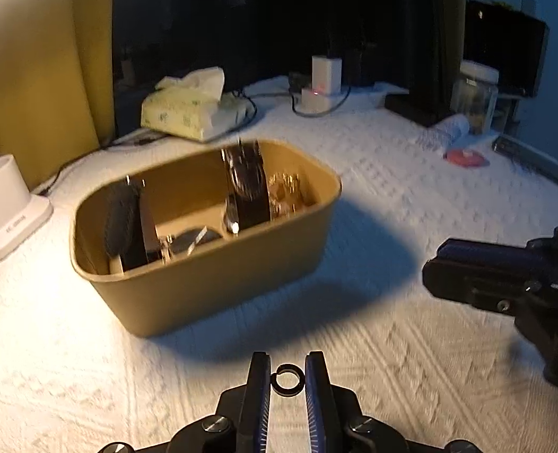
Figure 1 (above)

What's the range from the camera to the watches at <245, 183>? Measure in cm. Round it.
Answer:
19 cm
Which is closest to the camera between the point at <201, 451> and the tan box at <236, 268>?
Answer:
the point at <201, 451>
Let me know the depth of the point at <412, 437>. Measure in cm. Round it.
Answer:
12 cm
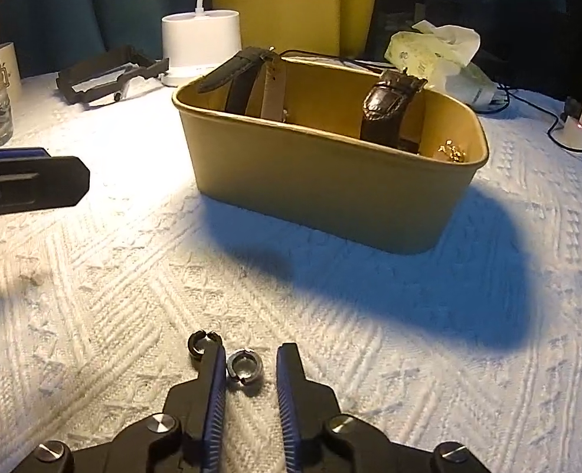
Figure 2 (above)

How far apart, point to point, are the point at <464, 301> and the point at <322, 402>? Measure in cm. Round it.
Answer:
10 cm
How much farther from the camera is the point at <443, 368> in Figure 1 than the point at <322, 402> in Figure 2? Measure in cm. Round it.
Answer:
6 cm
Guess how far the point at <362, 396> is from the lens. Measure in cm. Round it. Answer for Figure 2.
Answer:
12 cm
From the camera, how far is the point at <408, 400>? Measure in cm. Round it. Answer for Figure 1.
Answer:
14 cm
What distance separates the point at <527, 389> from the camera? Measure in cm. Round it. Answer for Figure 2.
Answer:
12 cm
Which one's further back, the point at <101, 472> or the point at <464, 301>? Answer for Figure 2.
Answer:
the point at <464, 301>
